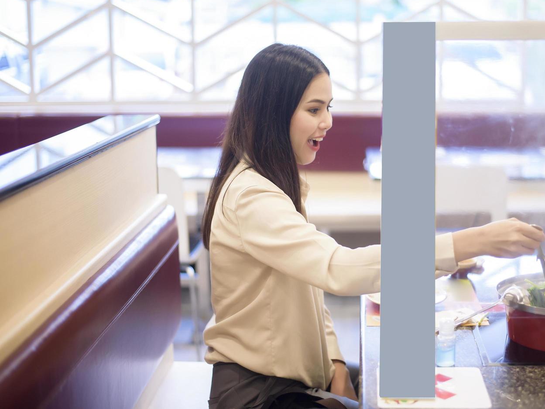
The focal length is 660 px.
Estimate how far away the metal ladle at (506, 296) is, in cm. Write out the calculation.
Edge pixels: (436, 328), (528, 293)
Physical size ≈ 17.9 cm
Apparent size = sqrt((528 - 436)^2 + (328 - 293)^2) = 98 px
Distance from the camera = focal length * physical size / apparent size = 660 * 17.9 / 98 = 120.6 cm
